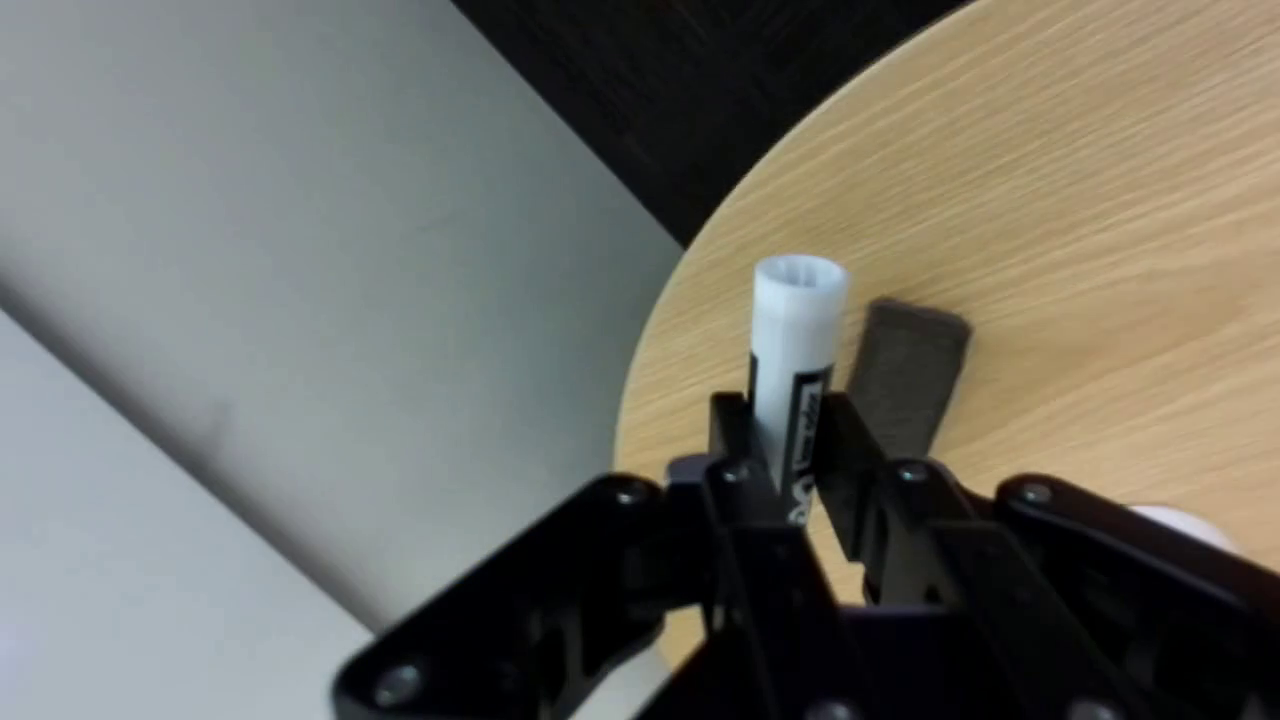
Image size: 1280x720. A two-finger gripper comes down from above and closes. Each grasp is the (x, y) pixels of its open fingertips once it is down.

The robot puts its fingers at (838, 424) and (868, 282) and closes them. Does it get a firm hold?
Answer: No

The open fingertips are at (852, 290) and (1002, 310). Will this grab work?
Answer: No

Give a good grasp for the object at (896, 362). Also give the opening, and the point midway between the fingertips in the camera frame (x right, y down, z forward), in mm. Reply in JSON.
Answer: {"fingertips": [[835, 351], [972, 386]], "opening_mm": 72, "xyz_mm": [138, 3, 394]}

